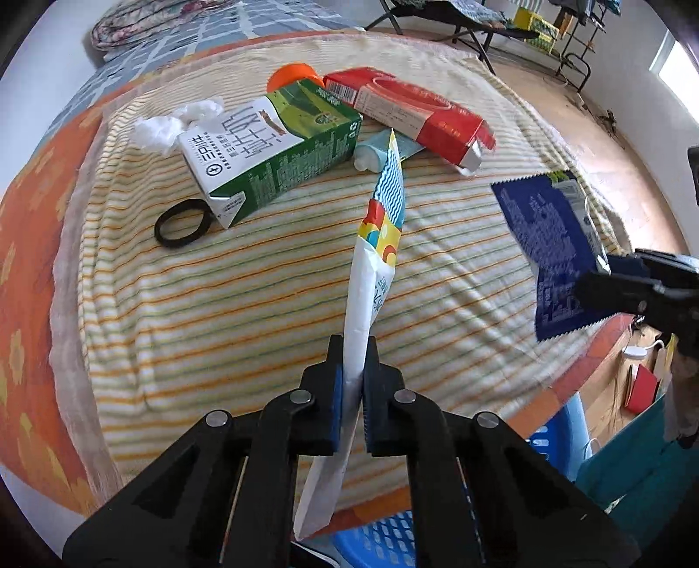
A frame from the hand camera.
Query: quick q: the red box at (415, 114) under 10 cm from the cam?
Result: Nope.
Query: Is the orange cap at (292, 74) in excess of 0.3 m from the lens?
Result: Nope.
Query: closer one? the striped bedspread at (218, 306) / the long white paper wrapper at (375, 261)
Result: The long white paper wrapper.
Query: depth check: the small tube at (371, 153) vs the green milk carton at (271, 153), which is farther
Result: The small tube.
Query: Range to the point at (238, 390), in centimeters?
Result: Approximately 12.2 cm.
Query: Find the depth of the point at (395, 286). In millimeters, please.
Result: Approximately 152 mm.
